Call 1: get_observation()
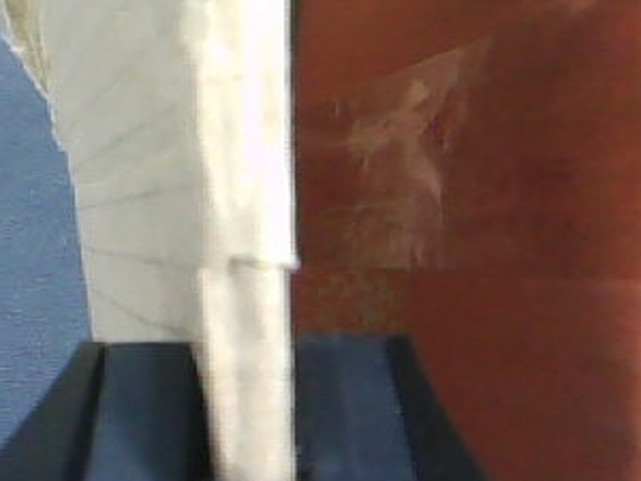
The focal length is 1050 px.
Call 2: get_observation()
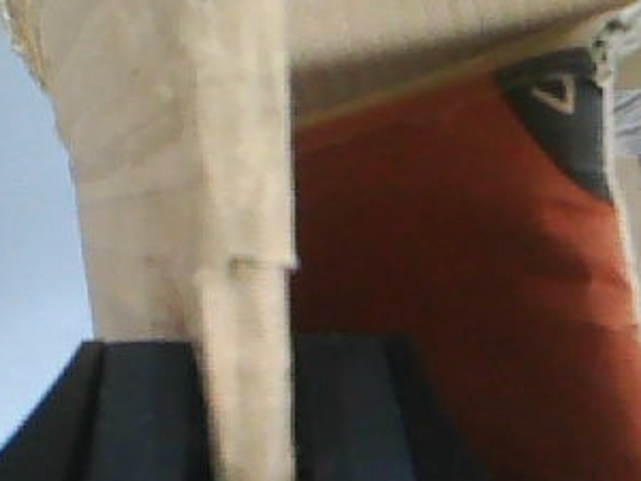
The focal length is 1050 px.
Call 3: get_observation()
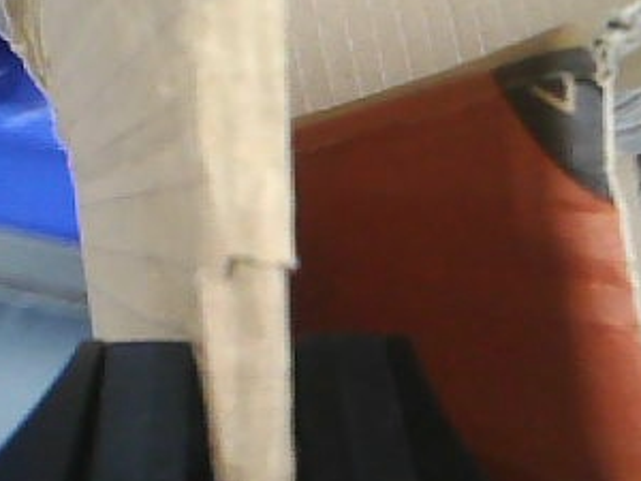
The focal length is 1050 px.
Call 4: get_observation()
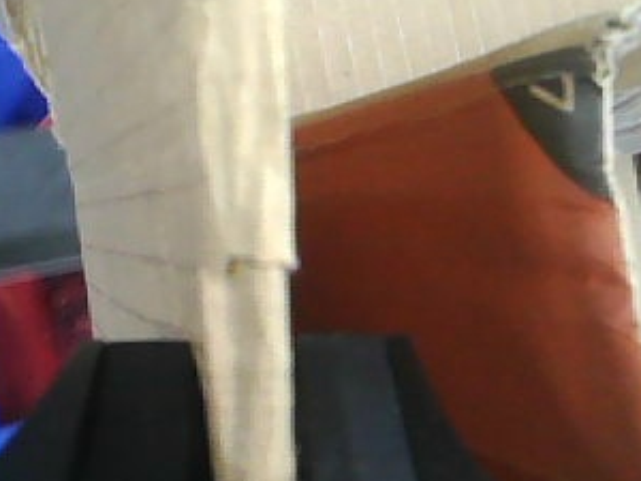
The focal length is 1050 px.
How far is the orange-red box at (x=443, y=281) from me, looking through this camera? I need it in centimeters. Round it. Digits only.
15

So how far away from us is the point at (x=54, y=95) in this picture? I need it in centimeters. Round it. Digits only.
17

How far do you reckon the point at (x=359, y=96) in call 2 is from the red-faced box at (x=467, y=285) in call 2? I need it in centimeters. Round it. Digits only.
10

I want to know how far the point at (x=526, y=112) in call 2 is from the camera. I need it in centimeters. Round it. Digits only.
19

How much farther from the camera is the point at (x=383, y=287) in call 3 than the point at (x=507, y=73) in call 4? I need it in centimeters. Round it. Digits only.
5

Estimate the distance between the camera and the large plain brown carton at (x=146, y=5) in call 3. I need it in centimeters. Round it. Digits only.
10

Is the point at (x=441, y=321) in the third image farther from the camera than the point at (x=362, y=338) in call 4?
yes

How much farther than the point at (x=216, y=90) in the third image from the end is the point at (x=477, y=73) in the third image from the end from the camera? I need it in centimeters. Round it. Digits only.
10

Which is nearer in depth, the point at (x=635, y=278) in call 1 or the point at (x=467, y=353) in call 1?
point at (x=635, y=278) in call 1

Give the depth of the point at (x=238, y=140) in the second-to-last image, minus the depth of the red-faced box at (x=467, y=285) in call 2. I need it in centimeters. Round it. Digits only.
-12

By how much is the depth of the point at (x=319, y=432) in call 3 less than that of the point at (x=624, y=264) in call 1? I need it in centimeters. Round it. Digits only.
3

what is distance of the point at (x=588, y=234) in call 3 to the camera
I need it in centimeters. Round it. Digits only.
14

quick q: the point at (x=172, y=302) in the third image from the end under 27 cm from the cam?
yes

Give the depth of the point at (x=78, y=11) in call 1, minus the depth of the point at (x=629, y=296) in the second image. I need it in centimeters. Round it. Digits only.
-4

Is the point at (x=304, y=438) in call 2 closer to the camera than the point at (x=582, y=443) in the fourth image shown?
yes

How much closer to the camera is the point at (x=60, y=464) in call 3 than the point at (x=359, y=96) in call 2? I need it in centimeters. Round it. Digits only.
20

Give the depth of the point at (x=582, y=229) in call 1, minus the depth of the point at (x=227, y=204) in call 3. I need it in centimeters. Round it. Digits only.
4

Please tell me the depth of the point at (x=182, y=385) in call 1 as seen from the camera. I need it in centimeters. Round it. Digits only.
9

